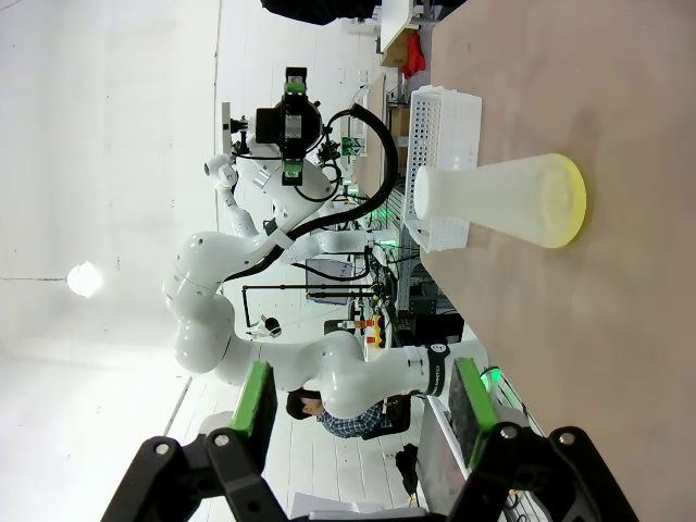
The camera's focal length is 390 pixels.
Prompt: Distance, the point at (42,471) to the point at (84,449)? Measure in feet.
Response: Approximately 1.6ft.

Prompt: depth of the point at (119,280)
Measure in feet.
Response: Roughly 13.9ft.

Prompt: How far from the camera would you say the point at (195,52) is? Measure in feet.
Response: 12.0ft, roughly.

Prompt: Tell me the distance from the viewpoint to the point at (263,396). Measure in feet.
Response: I'd say 0.4ft.

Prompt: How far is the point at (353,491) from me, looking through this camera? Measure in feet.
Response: Somewhere near 8.6ft.

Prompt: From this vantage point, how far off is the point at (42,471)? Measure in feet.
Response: 7.3ft, roughly.

